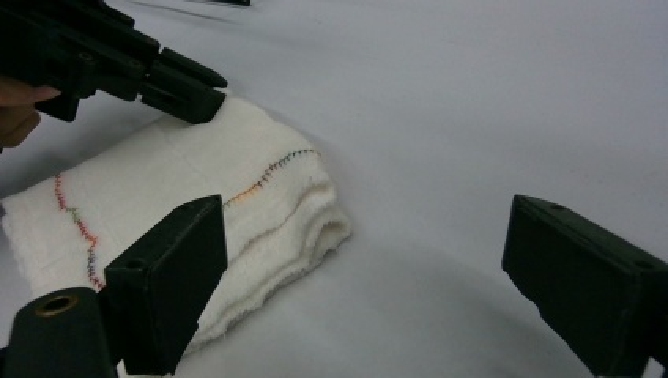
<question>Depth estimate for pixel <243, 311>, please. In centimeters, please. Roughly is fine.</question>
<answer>Looks like 14 centimeters.</answer>
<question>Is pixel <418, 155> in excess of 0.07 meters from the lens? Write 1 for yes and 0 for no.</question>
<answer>1</answer>
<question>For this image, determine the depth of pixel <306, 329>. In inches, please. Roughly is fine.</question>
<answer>It's roughly 5 inches from the lens.</answer>
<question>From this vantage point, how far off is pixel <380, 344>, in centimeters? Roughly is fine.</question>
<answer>Somewhere near 12 centimeters.</answer>
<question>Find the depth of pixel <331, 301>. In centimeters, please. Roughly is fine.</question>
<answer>13 centimeters, roughly.</answer>
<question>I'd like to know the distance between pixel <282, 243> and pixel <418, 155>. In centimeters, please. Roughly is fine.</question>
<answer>approx 8 centimeters</answer>
